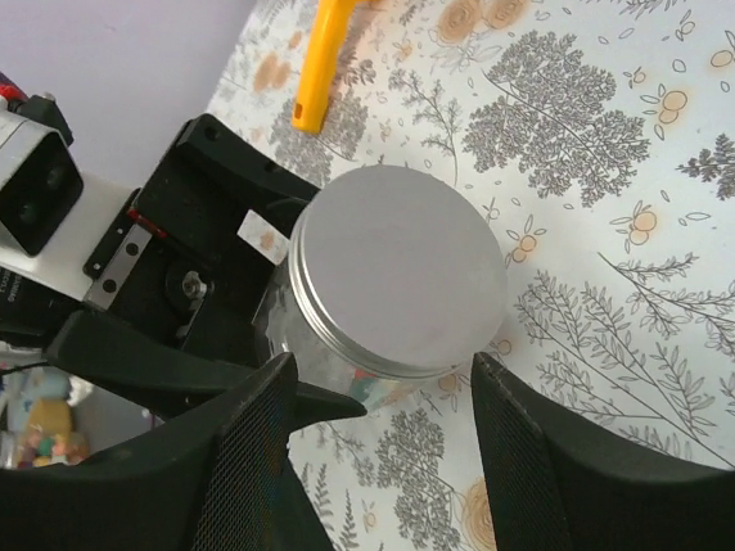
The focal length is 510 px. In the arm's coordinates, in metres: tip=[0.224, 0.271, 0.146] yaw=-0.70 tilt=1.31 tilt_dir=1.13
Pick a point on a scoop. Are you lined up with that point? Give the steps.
Scoop: pixel (325, 49)
Where the gripper would land if lowered straight down: (578, 403)
Gap right in the image: about -0.162 m
Gap up in the image: about 0.300 m
Image right, in the arm's axes = (cos(yaw), sin(yaw)) = (cos(-0.70), sin(-0.70)) = (0.765, -0.644)
Image up, in the arm's axes = (-sin(yaw), cos(yaw)) = (0.644, 0.765)
Move = gap right * image right + gap up * image up = -0.162 * (0.765, -0.644) + 0.300 * (0.644, 0.765) = (0.069, 0.334) m
Goal = tip + move = (0.224, 0.271) + (0.069, 0.334) = (0.293, 0.605) m
Distance to move = sqrt(0.069^2 + 0.334^2) = 0.341 m
Lined up (within 0.02 m)? 0.341 >= 0.02, so no
